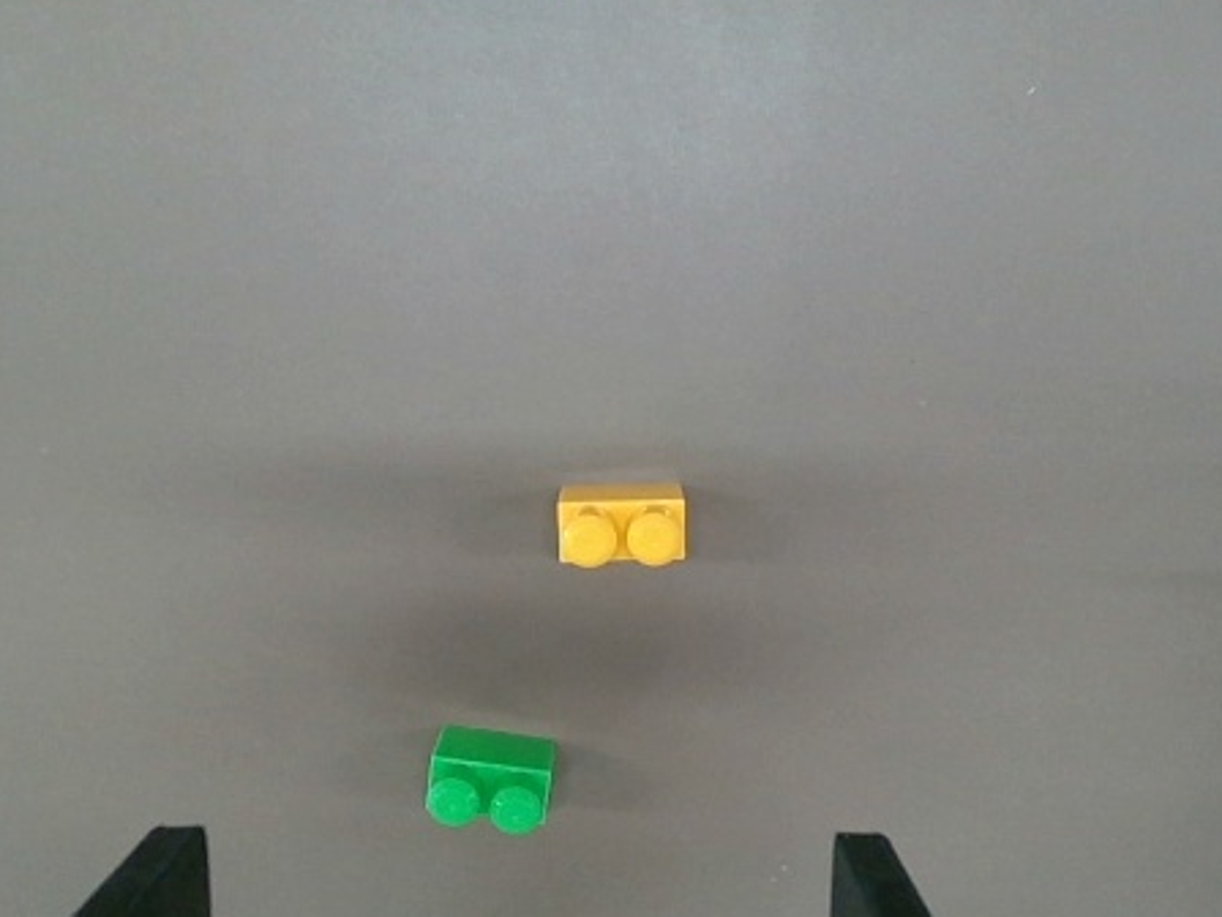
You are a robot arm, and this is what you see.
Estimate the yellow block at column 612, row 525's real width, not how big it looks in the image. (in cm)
3.6 centimetres

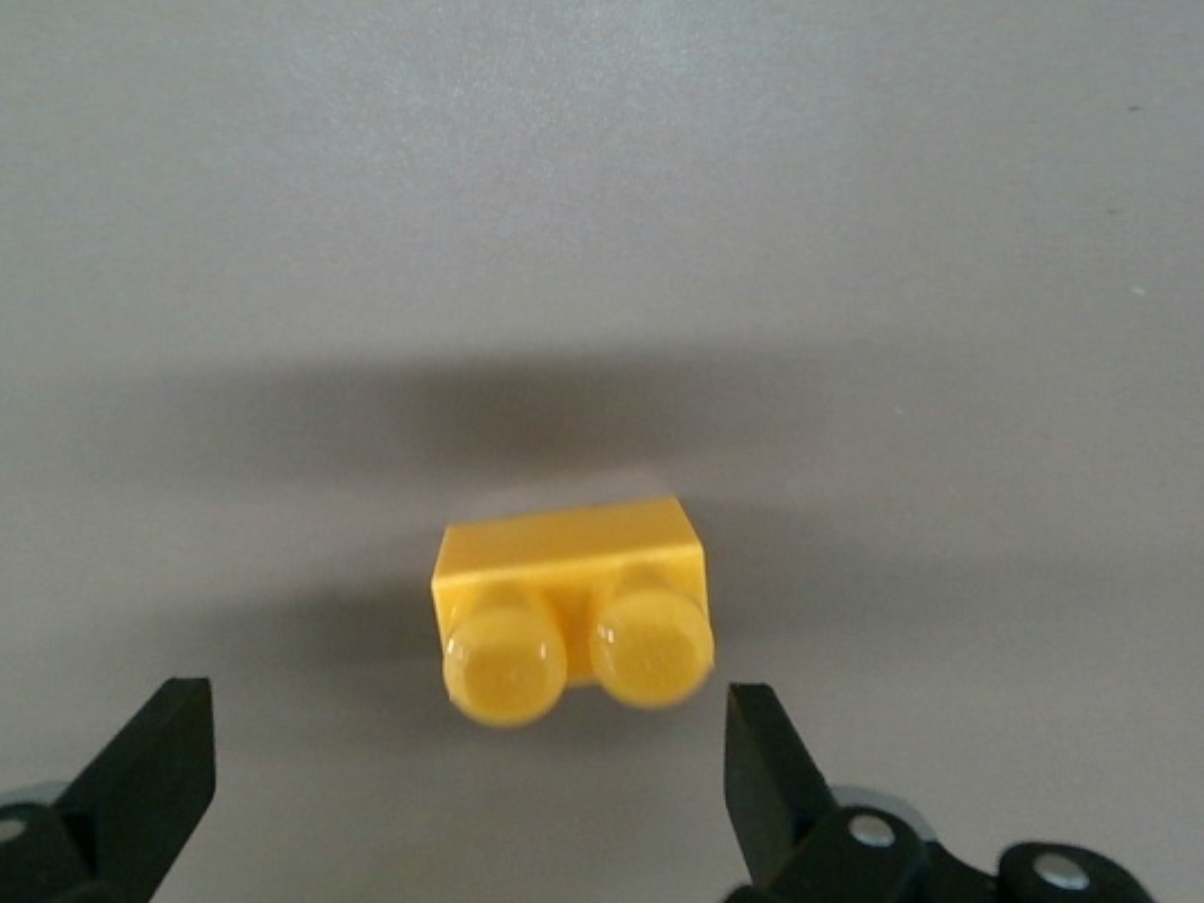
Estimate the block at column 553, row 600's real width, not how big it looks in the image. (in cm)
4.2 centimetres

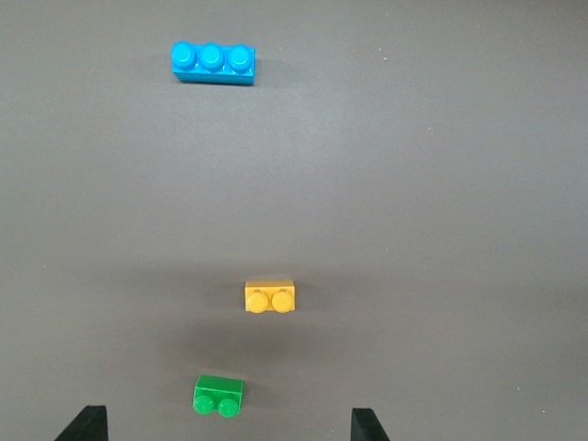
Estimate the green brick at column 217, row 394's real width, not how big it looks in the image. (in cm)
4.4 centimetres

